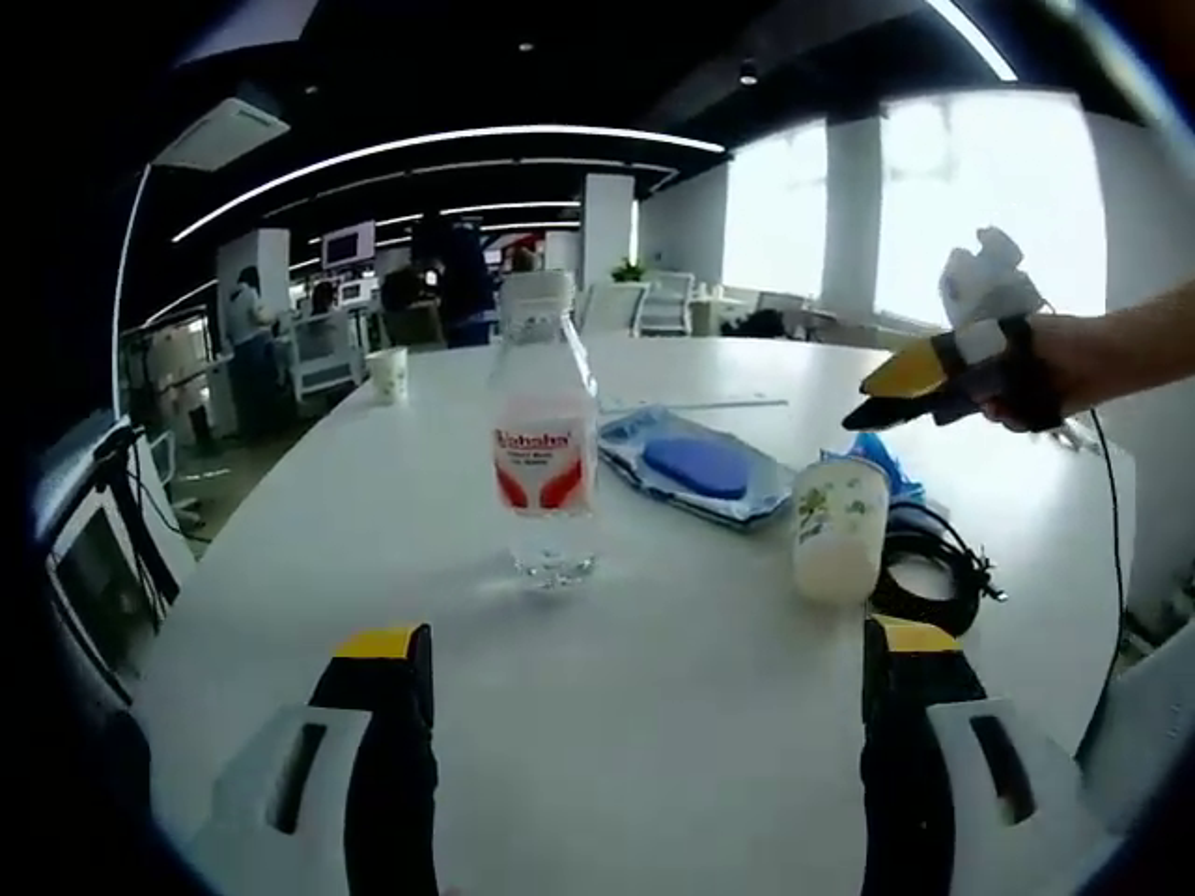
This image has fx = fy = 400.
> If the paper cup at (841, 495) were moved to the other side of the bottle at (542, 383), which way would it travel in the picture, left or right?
Left
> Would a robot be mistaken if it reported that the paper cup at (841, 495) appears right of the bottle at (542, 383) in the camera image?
No
